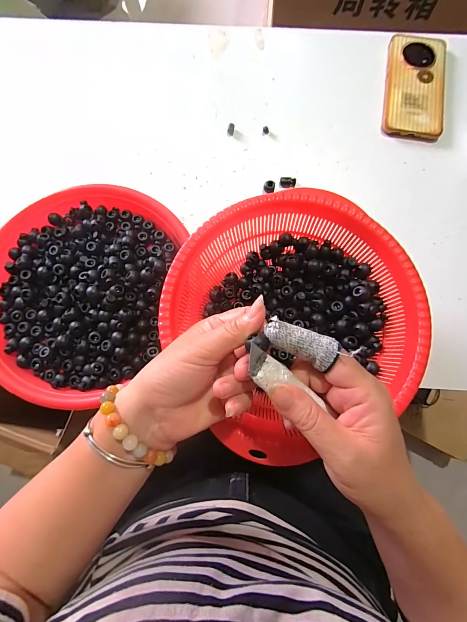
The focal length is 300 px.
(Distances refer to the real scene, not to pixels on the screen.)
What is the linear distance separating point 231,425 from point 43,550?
0.521 ft

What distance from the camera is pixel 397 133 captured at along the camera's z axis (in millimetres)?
402

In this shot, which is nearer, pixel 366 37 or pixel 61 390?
pixel 61 390

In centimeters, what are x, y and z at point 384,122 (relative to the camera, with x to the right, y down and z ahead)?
(20.2, -25.3, 40.6)

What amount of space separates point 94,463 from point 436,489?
0.90 meters

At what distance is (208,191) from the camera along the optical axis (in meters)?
0.40

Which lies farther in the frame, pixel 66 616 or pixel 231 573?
pixel 231 573

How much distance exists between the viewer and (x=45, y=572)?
220 millimetres

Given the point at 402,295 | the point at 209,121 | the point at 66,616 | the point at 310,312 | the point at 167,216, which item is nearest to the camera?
the point at 66,616

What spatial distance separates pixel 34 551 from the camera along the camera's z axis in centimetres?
21.6

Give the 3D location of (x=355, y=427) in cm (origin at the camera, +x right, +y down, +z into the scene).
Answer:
(7.4, 7.1, 18.4)

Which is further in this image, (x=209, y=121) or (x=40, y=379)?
(x=209, y=121)

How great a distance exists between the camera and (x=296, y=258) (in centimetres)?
32.9

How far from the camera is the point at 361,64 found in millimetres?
426

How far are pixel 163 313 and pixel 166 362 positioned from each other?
0.246ft

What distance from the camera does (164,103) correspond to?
1.390 feet

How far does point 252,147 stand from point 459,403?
0.73 meters

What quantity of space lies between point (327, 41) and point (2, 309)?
1.868 ft

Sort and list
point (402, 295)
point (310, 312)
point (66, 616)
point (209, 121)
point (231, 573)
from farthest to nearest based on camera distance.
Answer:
point (209, 121) > point (310, 312) > point (402, 295) > point (231, 573) > point (66, 616)

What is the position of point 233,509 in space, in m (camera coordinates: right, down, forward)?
(0.000, 0.196, 0.297)

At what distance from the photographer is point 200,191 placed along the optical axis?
39.5 centimetres

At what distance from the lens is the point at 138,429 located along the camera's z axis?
0.697 ft

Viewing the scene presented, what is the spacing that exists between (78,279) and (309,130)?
35.6cm
